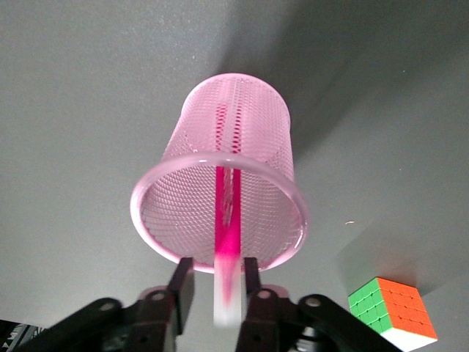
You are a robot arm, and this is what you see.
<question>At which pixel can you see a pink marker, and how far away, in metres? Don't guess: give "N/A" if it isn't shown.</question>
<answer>x=226, y=220, 0.148 meters</answer>
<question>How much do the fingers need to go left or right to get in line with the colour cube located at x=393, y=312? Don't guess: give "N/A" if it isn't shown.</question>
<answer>My estimate is 0.184 meters to the right.</answer>
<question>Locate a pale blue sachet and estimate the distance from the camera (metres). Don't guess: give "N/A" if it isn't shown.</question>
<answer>N/A</answer>
